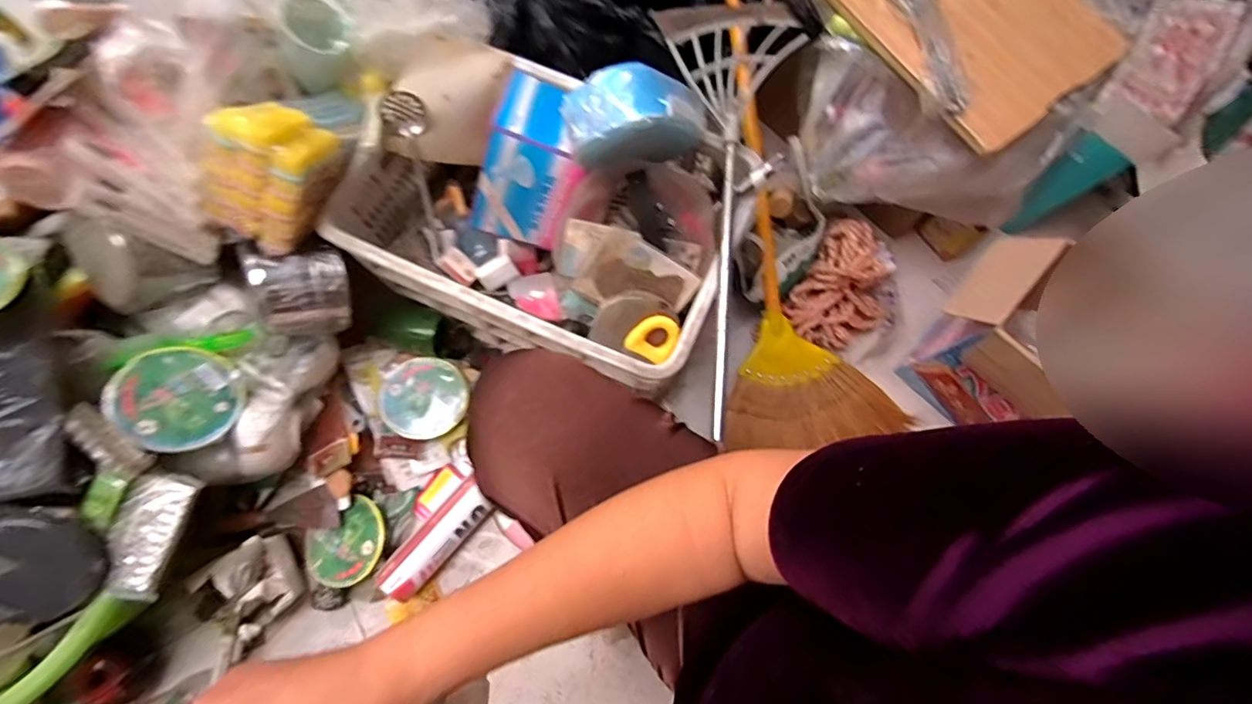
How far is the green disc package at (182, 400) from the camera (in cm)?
71.2
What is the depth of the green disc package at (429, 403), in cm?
88.6
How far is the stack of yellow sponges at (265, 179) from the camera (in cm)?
67.7
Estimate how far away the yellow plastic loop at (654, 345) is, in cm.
73.8
